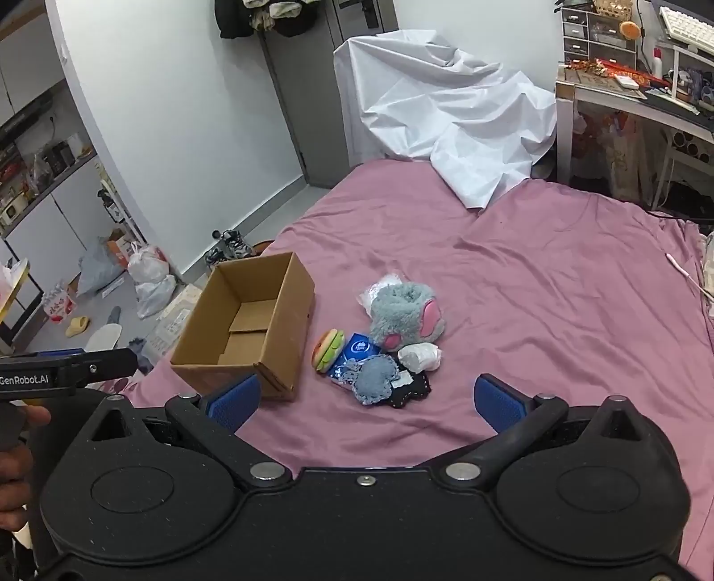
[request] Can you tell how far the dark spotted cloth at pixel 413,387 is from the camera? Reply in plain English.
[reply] Along the camera's viewing axis, the dark spotted cloth at pixel 413,387 is 36.7 cm out.
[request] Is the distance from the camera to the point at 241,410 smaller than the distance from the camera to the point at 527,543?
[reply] No
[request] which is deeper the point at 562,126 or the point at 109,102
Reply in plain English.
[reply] Of the two, the point at 562,126 and the point at 109,102, the farther is the point at 109,102.
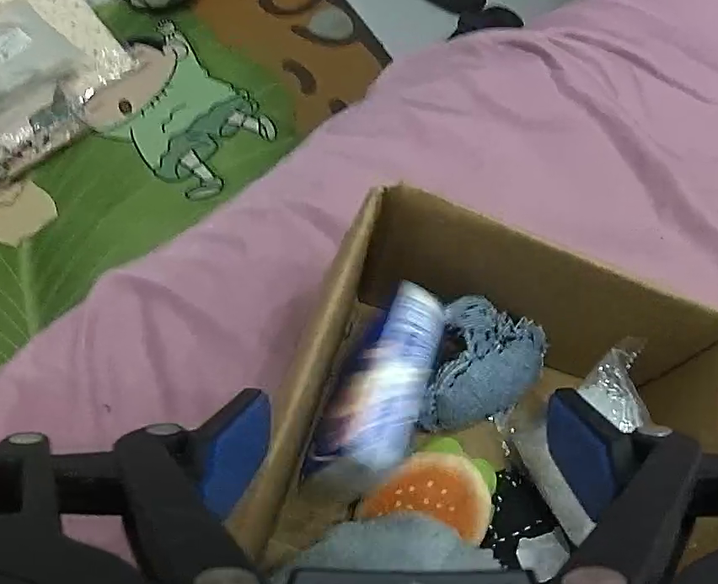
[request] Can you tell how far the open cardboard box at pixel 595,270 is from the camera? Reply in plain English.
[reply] Along the camera's viewing axis, the open cardboard box at pixel 595,270 is 20.5 cm out.
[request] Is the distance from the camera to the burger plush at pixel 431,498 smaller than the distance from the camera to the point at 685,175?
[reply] Yes
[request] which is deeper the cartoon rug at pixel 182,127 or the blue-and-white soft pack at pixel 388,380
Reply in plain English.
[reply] Of the two, the cartoon rug at pixel 182,127 and the blue-and-white soft pack at pixel 388,380, the farther is the cartoon rug.
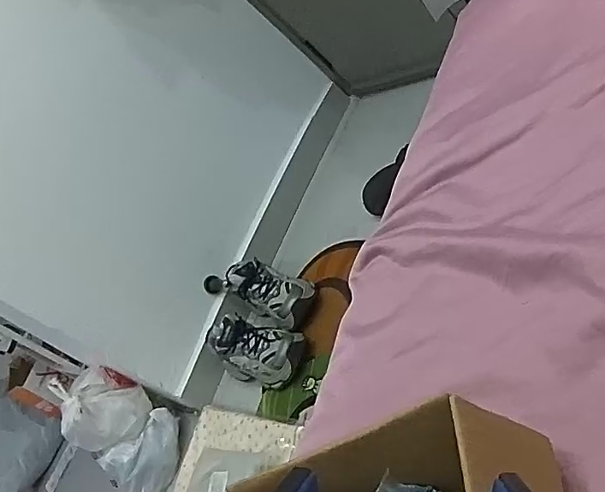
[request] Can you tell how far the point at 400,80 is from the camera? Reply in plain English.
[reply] Along the camera's viewing axis, the point at 400,80 is 152.8 cm out.
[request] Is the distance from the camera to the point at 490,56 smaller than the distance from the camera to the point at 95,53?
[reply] Yes
